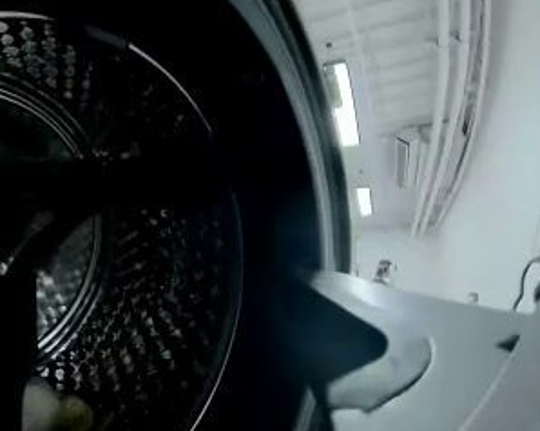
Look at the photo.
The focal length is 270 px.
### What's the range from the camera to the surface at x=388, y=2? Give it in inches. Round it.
71 in.

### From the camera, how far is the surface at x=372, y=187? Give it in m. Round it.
4.56 m.

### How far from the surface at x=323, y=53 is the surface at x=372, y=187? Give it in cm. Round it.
269 cm.

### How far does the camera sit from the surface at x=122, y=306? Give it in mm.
441 mm.

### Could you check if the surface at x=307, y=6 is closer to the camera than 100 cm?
No.

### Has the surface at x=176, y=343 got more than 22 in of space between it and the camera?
No.

